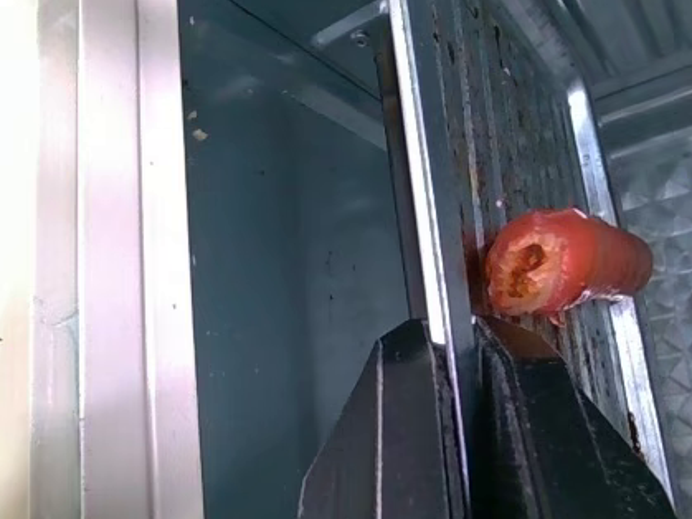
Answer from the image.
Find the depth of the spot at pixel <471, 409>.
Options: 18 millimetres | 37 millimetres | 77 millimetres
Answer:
77 millimetres
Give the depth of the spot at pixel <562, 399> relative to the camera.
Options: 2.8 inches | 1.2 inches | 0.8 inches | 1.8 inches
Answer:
2.8 inches
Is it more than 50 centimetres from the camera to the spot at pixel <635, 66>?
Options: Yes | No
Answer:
No
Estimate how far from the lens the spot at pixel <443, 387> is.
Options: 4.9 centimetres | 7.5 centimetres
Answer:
7.5 centimetres
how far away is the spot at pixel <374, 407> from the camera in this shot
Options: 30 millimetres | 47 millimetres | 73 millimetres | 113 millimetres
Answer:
73 millimetres
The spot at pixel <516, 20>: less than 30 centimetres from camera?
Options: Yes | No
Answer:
Yes
